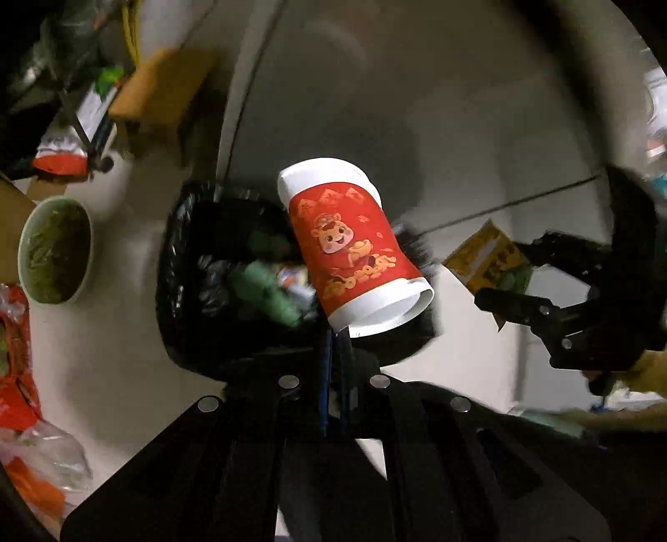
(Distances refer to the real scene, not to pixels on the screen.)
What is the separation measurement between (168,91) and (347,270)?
64.2 cm

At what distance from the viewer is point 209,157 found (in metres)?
0.640

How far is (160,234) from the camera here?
560 mm

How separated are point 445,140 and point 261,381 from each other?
0.215m

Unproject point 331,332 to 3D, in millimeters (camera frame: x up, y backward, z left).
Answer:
(-27, -111, 2)

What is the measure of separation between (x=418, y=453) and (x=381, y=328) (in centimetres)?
9.5

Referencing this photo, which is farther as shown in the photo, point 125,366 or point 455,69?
point 125,366

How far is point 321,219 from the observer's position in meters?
0.111

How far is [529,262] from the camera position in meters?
0.155

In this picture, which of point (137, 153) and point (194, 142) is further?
point (194, 142)

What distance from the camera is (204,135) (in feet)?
2.076

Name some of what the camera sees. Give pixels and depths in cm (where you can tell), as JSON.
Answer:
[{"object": "brown cardboard box", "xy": [163, 87], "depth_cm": 38.1}, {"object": "black-lined trash bin", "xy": [179, 267]}]

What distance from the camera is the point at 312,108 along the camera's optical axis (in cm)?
15.5

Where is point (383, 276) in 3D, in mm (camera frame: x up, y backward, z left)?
(-2, -101, -19)

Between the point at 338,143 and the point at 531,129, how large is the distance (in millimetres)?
167

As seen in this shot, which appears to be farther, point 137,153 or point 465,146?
point 137,153

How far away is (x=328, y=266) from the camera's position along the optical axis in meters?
0.107

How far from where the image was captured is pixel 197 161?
2.040 feet
